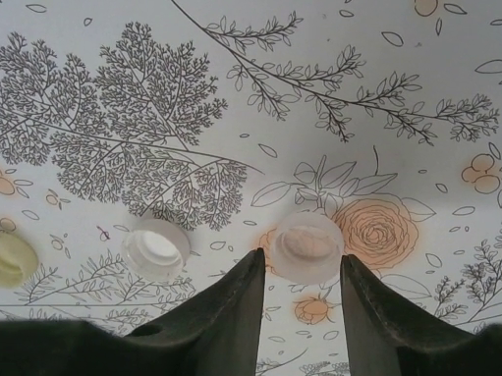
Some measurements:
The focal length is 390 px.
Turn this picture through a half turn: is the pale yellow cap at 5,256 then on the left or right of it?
right
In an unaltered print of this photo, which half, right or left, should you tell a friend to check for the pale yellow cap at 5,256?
left
